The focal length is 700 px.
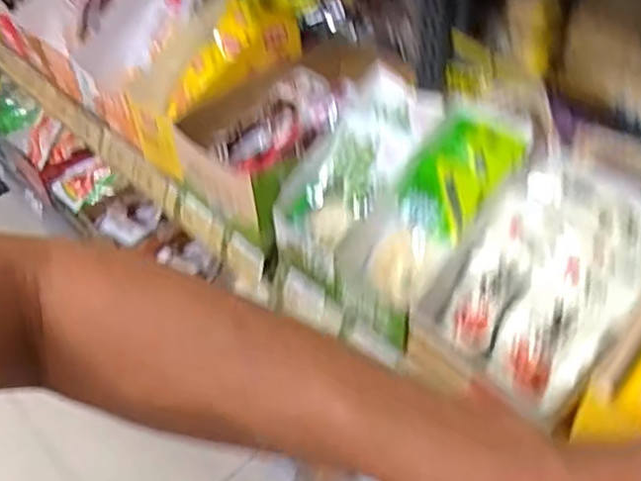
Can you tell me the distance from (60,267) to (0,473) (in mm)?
935

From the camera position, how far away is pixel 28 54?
1.077 m

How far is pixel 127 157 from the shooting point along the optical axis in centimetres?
98.2

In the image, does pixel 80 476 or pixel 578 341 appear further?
pixel 80 476

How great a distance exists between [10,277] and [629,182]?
0.463m

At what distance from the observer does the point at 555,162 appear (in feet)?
1.959

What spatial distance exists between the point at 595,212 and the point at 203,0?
531 mm

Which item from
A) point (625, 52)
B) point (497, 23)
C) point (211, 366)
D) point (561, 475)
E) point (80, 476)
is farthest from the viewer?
point (80, 476)

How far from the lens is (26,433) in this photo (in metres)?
1.110

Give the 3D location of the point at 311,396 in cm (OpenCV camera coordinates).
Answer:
(-0.4, 6.6, 29.7)

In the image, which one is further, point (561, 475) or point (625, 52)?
point (625, 52)

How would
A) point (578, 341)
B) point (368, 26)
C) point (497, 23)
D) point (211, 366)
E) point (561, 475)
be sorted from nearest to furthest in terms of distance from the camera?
1. point (561, 475)
2. point (211, 366)
3. point (578, 341)
4. point (497, 23)
5. point (368, 26)

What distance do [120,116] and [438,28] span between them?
41.1cm

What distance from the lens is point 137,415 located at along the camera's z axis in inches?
13.25

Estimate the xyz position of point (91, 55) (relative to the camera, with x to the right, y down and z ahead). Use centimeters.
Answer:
(-31.6, -25.5, 97.4)

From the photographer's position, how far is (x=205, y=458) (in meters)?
1.147

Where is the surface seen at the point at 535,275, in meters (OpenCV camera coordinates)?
(0.170, 0.028, 0.551)

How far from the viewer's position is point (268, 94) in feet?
2.625

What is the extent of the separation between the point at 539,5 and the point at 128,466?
92.7 centimetres

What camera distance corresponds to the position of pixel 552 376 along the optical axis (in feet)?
1.773

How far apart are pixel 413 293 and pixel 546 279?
119 mm

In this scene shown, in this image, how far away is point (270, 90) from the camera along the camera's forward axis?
801mm
